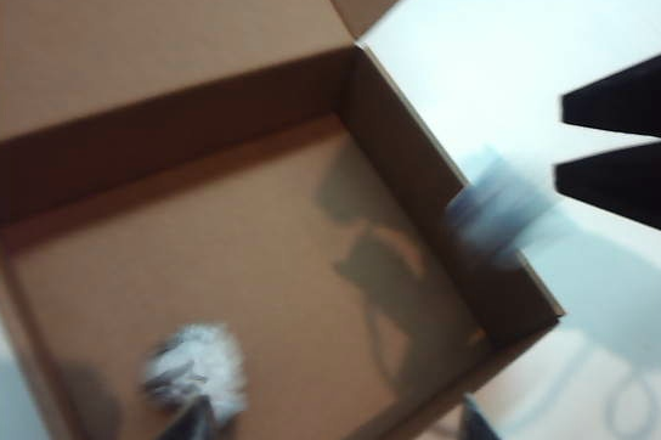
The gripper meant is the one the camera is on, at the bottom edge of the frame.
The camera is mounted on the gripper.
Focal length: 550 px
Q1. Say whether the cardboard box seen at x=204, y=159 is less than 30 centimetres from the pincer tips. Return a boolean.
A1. True

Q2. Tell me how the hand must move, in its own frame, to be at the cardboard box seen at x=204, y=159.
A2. Left 9.9 centimetres, then down 5.5 centimetres, then forward 22.2 centimetres

